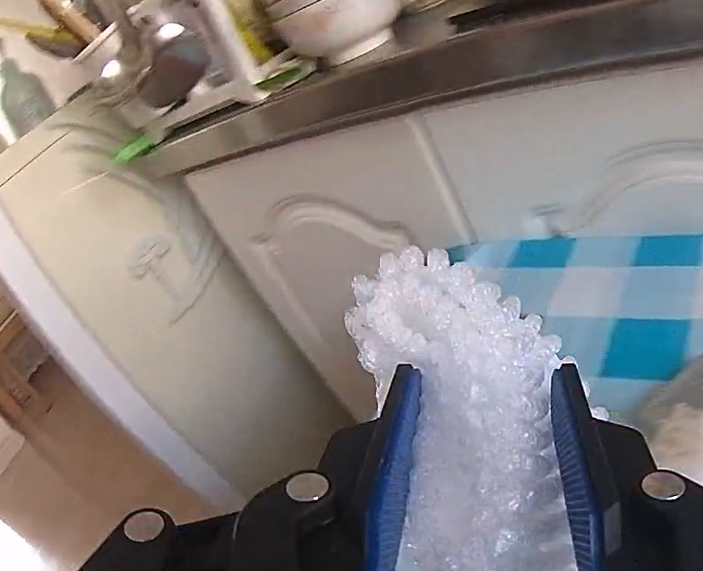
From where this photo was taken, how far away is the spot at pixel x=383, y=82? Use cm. It's roughly 43cm from the lens.
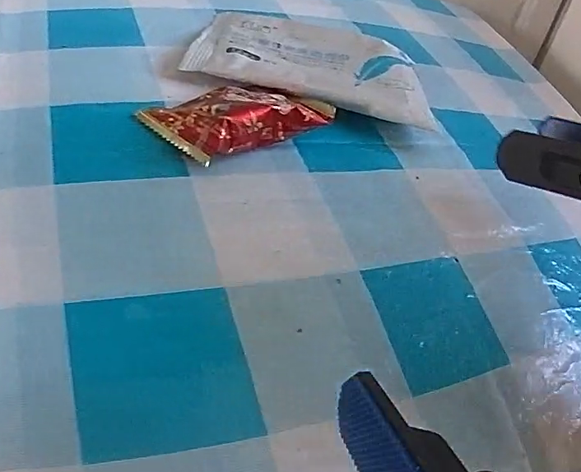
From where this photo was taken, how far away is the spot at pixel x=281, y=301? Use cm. It's roughly 18cm from the lens.
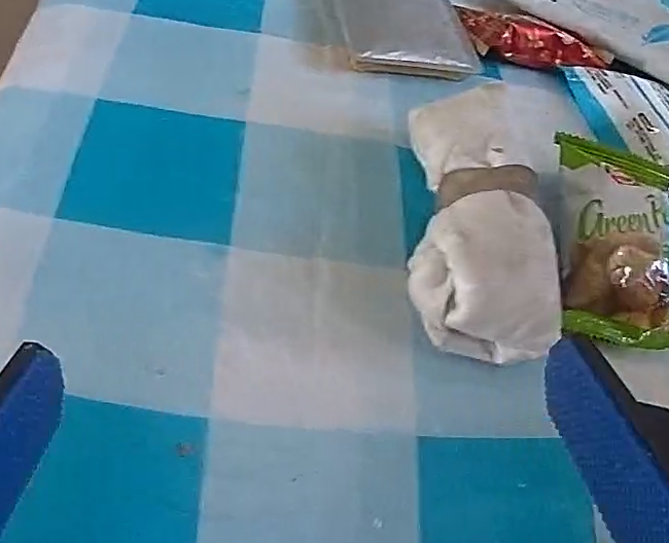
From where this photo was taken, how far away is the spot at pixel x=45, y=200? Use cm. It's roughly 18cm from the lens.
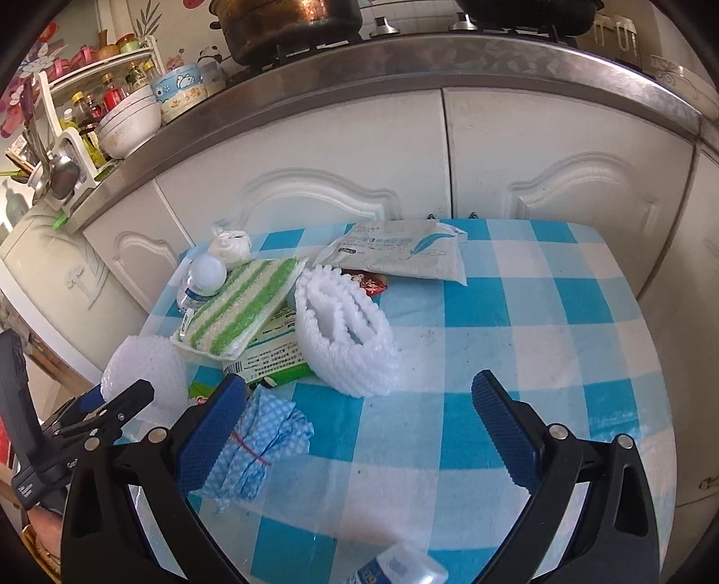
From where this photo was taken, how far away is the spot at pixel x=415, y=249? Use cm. It's roughly 25cm from the lens.
